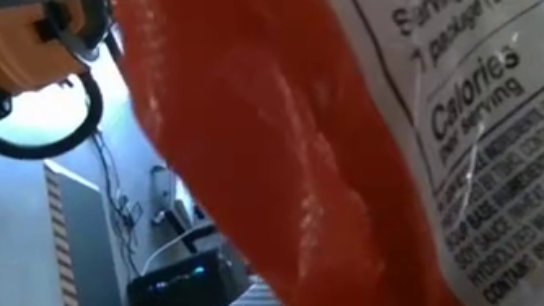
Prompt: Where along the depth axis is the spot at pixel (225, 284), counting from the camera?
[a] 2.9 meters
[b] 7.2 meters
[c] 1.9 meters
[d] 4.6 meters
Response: a

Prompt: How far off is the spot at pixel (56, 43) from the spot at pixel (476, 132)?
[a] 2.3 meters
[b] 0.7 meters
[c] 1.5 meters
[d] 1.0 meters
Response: a

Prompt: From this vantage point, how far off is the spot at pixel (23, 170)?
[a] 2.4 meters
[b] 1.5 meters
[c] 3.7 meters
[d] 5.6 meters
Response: a

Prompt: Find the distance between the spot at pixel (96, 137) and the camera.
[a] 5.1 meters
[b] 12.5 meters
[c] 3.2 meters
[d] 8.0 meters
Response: c

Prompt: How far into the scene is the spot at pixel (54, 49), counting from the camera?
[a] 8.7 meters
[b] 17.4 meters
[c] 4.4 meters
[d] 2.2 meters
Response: d

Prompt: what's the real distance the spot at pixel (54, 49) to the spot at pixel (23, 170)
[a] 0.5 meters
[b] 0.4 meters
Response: a

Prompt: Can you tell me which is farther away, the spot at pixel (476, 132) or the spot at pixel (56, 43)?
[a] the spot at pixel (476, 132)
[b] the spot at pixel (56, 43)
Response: b

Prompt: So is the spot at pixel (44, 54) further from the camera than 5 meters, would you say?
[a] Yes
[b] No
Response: b

